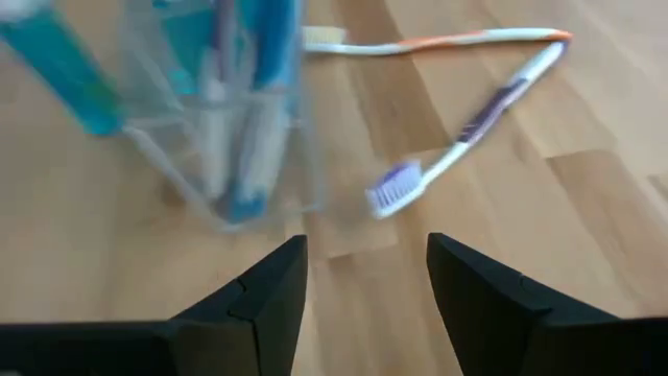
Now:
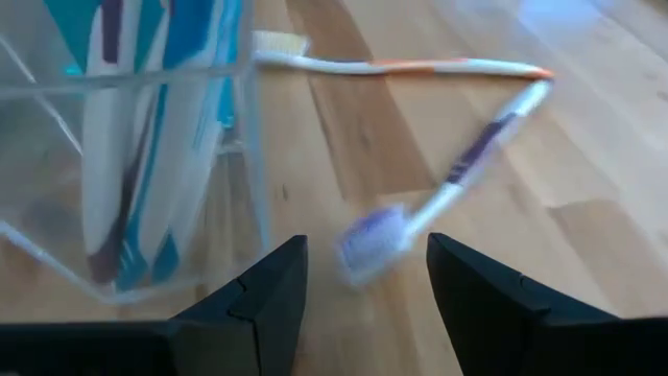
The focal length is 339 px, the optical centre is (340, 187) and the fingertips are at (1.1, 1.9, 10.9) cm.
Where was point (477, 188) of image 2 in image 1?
[484, 144]
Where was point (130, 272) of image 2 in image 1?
[237, 211]
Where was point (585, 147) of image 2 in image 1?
[590, 102]
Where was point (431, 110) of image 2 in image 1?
[450, 80]
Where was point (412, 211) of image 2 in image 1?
[427, 166]
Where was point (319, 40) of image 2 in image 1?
[355, 27]
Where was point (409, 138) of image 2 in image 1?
[430, 106]
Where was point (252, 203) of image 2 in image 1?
[308, 164]
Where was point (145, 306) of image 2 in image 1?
[247, 235]
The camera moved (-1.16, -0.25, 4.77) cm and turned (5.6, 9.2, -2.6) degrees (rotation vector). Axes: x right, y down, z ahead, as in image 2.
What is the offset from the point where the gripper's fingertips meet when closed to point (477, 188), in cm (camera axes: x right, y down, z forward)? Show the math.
Match in image 1: (484, 144)
Lens distortion: small
Corrected for the turn = (484, 144) rotated by (-5.6, -9.2, 2.6) degrees = (424, 184)
Disparity in x = 424 - 477 = -53 px
Pixels from centre = 424 - 340 = 84 px
Depth = (focal length * move right - pixels from centre * move ahead) / disparity = (339 * (-1.16) - 84 * 4.77) / (-53) = (-393.24 - 400.68) / (-53) = -793.92 / (-53) = 15.0 cm
Right of the camera = (x - centre x) * depth / focal length = (477 - 340) * 15.0 / 339 = 6.1 cm
Down from the camera = (y - centre y) * depth / focal length = (188 - 187) * 15.0 / 339 = 0.0 cm
From the fingertips = (right, down, depth) - fingertips = (6.1, 0.0, 15.0) - (1.1, 1.9, 10.9) = (5.0, -1.9, 4.1) cm
If I closed now, would that point be between the fingertips? no
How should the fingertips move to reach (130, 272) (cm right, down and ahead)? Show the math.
Match in image 1: (237, 211)
Lens distortion: small
Corrected for the turn = (237, 211) rotated by (-5.6, -9.2, 2.6) degrees = (170, 241)
Disparity in x = 170 - 130 = 40 px
Pixels from centre = 170 - 340 = -170 px
Depth = (focal length * move right - pixels from centre * move ahead) / disparity = (339 * (-1.16) - (-170) * 4.77) / 40 = (-393.24 - (-810.9)) / 40 = 417.66 / 40 = 10.4 cm
Right of the camera = (x - centre x) * depth / focal length = (130 - 340) * 10.4 / 339 = -6.4 cm
Down from the camera = (y - centre y) * depth / focal length = (272 - 187) * 10.4 / 339 = 2.6 cm
From the fingertips = (right, down, depth) - fingertips = (-6.4, 2.6, 10.4) - (1.1, 1.9, 10.9) = (-7.5, 0.7, -0.5) cm
If I closed now, would that point be between the fingertips? no
